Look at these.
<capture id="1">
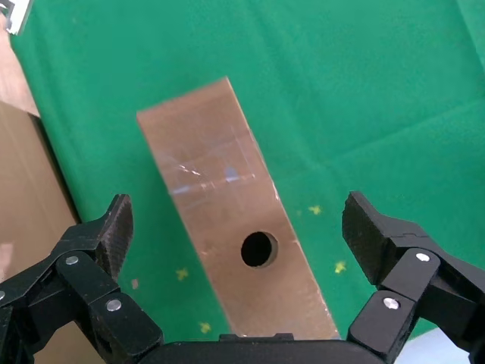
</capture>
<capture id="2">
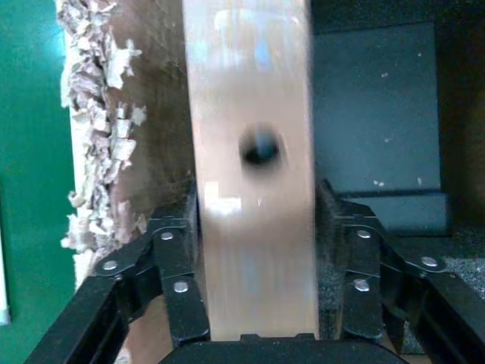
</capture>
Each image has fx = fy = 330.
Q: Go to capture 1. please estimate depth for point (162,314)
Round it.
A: roughly 38 centimetres
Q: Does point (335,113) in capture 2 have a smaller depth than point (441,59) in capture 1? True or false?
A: true
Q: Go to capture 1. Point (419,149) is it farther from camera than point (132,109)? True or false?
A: true
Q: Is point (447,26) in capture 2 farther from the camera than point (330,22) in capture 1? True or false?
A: false
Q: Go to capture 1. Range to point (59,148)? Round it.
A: roughly 34 centimetres
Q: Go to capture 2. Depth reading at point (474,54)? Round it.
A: roughly 35 centimetres
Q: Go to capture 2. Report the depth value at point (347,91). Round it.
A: roughly 36 centimetres
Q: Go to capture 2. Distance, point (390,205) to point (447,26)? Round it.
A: roughly 20 centimetres
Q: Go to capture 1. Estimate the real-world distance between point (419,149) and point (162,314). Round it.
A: roughly 38 centimetres
